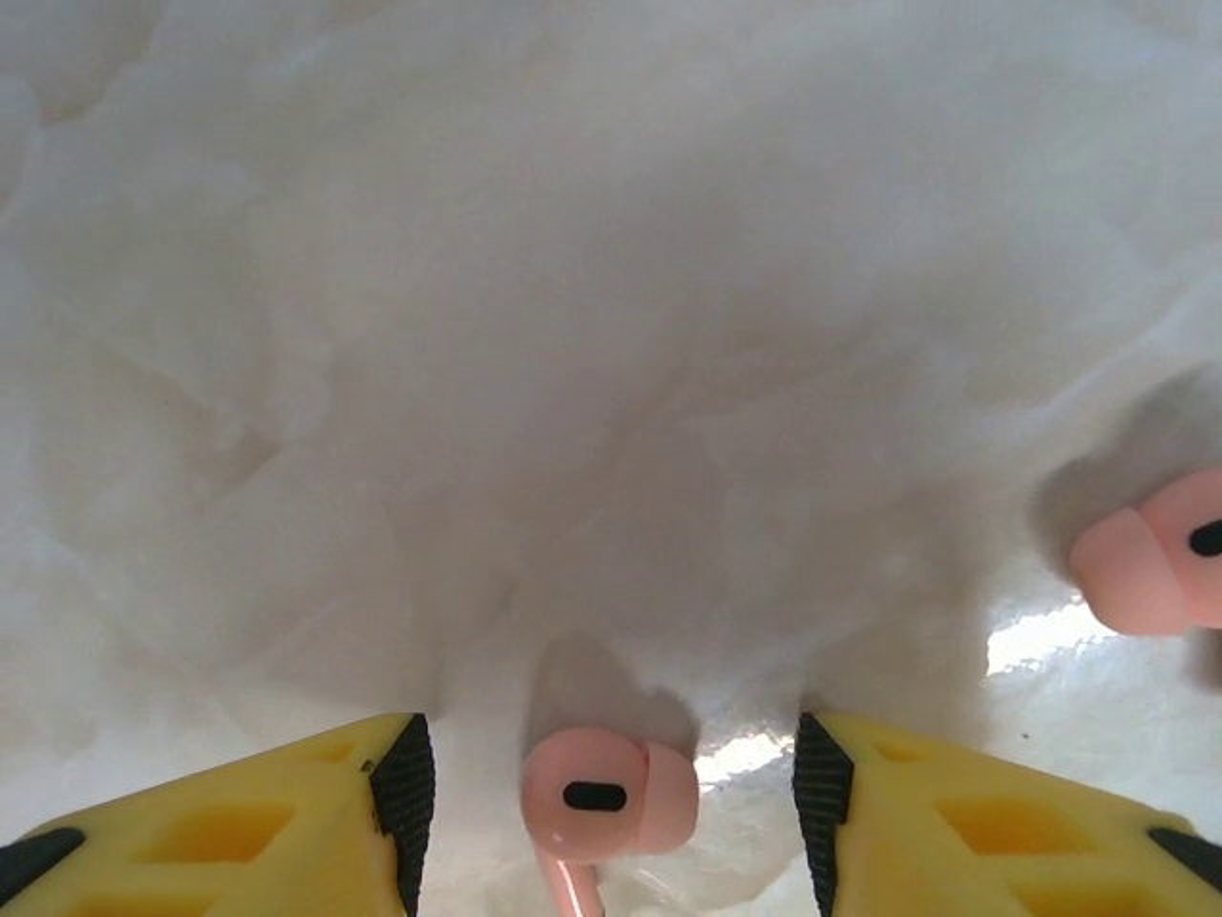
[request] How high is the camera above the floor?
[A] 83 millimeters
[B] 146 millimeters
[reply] A
